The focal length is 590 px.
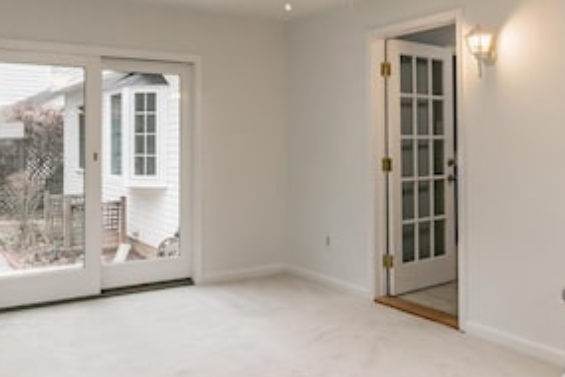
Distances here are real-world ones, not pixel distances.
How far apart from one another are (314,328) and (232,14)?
2.86 meters

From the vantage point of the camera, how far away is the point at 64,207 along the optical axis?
4.75 metres

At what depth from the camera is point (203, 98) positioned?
526cm

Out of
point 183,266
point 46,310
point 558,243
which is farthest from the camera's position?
point 183,266

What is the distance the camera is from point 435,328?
4.16 metres

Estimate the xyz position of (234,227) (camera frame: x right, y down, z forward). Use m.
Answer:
(-0.45, 0.34, 5.52)

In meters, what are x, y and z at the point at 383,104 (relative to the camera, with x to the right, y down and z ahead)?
(0.83, -0.70, 4.78)

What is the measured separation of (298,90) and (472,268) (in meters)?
2.40

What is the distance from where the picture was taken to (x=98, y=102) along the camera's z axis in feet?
15.7

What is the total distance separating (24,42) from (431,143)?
349 cm

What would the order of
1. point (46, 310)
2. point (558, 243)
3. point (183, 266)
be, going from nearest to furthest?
point (558, 243)
point (46, 310)
point (183, 266)

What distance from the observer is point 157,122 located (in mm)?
5248

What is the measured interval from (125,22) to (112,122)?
33.5 inches

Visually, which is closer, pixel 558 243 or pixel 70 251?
pixel 558 243

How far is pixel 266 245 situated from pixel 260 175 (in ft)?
2.19

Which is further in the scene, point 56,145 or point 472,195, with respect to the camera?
point 56,145

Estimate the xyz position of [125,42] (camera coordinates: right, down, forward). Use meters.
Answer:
(-1.33, -1.24, 4.84)

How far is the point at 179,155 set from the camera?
5305mm

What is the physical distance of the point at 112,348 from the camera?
12.3 ft

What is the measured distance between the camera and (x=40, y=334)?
4.02 meters

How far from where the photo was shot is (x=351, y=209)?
5031 mm

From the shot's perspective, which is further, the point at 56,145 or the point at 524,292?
the point at 56,145

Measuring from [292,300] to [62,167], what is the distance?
214 centimetres
